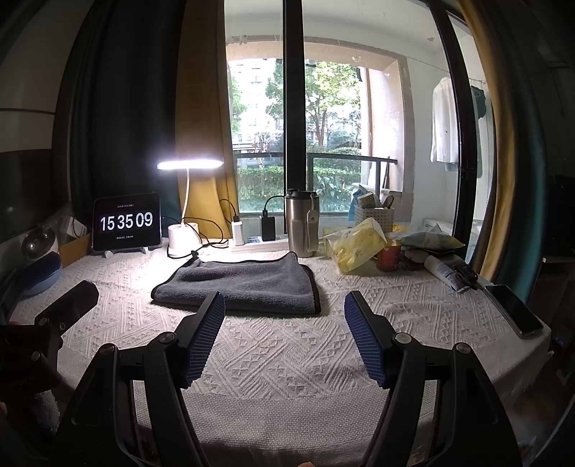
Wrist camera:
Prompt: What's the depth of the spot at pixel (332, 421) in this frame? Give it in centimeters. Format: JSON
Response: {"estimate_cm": 14.8}

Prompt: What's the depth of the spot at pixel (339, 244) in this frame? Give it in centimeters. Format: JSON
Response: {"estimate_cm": 47.7}

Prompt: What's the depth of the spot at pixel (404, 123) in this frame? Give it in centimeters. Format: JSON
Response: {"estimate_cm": 187.4}

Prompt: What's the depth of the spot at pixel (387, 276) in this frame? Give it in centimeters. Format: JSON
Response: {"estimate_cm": 42.8}

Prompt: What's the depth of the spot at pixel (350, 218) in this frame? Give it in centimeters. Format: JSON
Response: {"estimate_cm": 68.4}

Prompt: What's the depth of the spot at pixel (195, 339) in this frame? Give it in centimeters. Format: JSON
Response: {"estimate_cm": 7.6}

